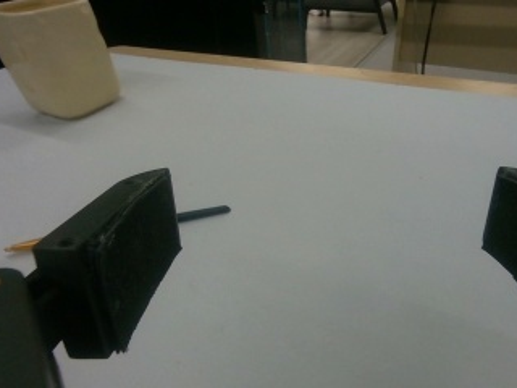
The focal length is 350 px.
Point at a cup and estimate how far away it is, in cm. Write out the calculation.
Location: (41, 31)
Edges: (9, 73), (97, 28)
Size in pixels = √((97 - 9)² + (73 - 28)²) = 99 px
Actual size ≈ 10.2 cm
Distance = focal length × actual size / size in pixels = 350 × 10.2 / 99 = 36.1 cm
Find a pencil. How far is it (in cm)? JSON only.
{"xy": [201, 214], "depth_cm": 25.6}
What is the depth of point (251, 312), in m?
0.192
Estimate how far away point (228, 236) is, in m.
0.240
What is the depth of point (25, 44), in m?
0.336
